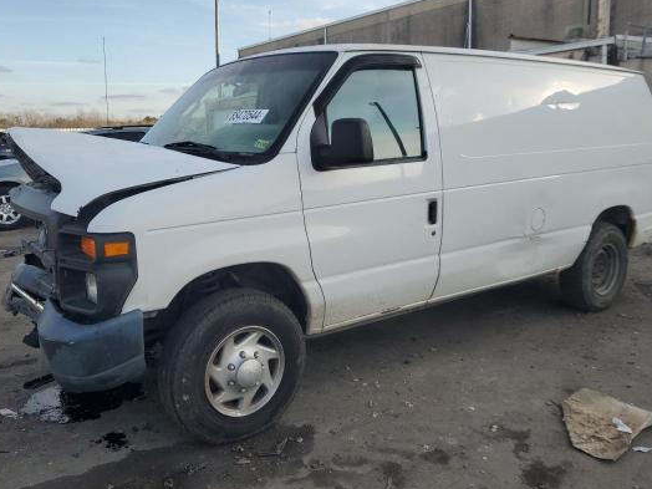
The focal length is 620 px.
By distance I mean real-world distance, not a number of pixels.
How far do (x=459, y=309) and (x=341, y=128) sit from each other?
295 centimetres

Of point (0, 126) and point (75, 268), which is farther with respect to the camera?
point (0, 126)

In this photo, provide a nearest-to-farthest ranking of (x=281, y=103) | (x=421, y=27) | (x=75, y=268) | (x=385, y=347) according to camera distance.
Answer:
1. (x=75, y=268)
2. (x=281, y=103)
3. (x=385, y=347)
4. (x=421, y=27)

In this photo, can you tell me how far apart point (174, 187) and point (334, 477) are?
167 centimetres

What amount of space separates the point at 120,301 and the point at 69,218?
0.55 meters

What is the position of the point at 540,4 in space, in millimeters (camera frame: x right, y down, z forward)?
(11181, -12516, 32211)

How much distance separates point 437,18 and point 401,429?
1545 inches

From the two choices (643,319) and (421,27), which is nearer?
(643,319)

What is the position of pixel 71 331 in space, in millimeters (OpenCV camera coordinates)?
(-1248, 427, 3050)

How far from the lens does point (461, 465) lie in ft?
10.7

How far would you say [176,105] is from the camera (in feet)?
15.1

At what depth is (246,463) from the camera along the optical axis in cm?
331

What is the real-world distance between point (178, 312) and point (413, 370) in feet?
5.97

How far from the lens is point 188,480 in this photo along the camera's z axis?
3.15 m

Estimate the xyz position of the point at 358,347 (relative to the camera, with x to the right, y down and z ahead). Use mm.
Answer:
(259, 811, 4899)

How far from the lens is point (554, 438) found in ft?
11.6

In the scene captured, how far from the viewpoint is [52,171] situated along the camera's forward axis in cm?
336

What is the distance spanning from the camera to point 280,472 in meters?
3.22

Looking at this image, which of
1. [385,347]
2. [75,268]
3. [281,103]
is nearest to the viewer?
[75,268]

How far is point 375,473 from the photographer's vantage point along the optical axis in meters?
3.19

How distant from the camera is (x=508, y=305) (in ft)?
19.6

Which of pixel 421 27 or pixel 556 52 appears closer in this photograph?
pixel 556 52

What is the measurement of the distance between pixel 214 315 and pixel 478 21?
37066mm
